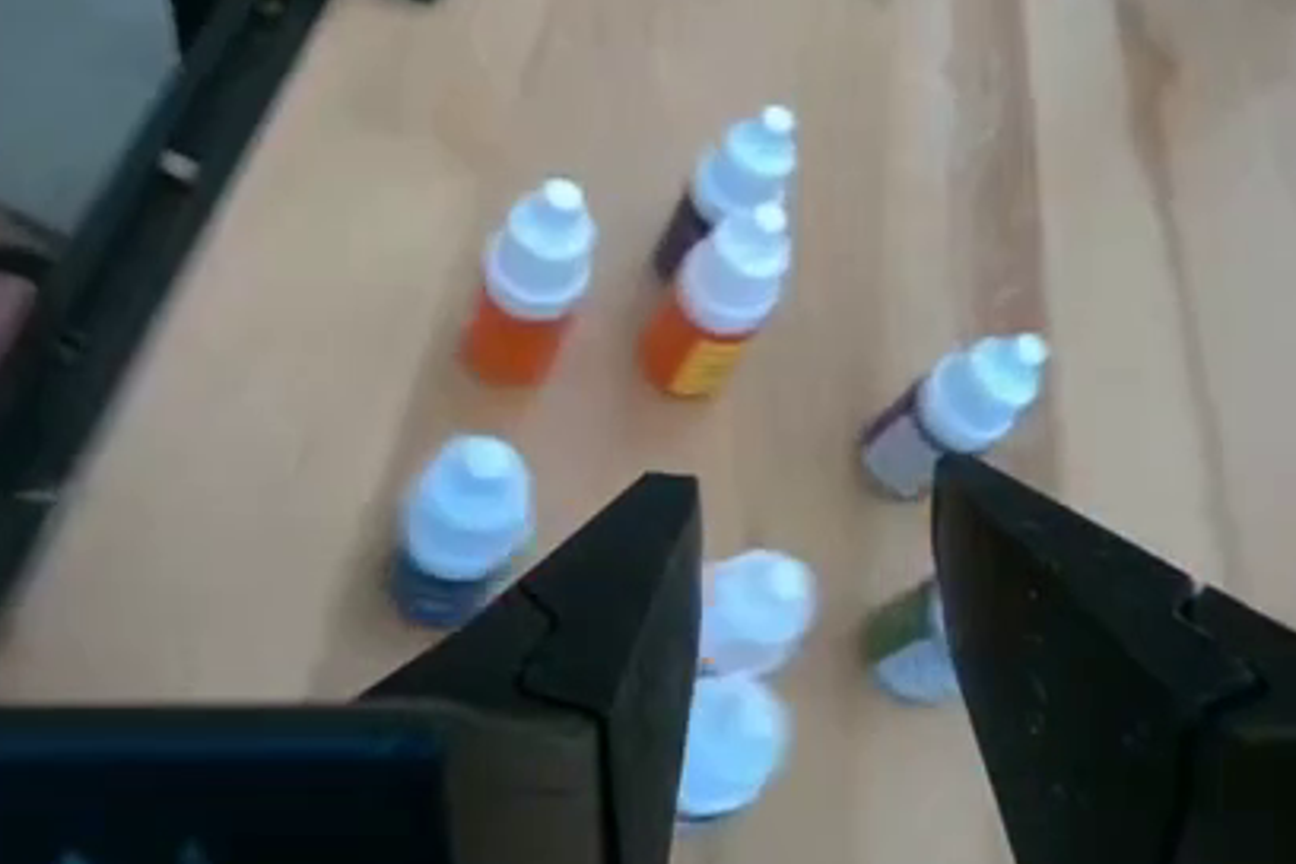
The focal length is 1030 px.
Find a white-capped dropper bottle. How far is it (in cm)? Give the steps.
Location: (951, 414)
Edges: (928, 376), (991, 447)
Span in the image = sqrt((991 - 928)**2 + (447 - 376)**2) = 95 px
Real span ~ 1.8 cm
Depth = focal length * real span / span in the image = 1030 * 1.8 / 95 = 19.5 cm
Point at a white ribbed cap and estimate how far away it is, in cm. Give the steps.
Location: (471, 493)
Edges: (408, 508), (528, 508)
Span in the image = 528 - 408 = 120 px
Real span ~ 1.7 cm
Depth = focal length * real span / span in the image = 1030 * 1.7 / 120 = 14.6 cm
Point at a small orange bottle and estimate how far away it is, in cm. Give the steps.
Location: (709, 316)
Edges: (681, 271), (760, 323)
Span in the image = sqrt((760 - 681)**2 + (323 - 271)**2) = 95 px
Real span ~ 1.7 cm
Depth = focal length * real span / span in the image = 1030 * 1.7 / 95 = 18.4 cm
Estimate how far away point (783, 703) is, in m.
0.18
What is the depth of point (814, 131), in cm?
26.3
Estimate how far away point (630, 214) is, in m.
0.23
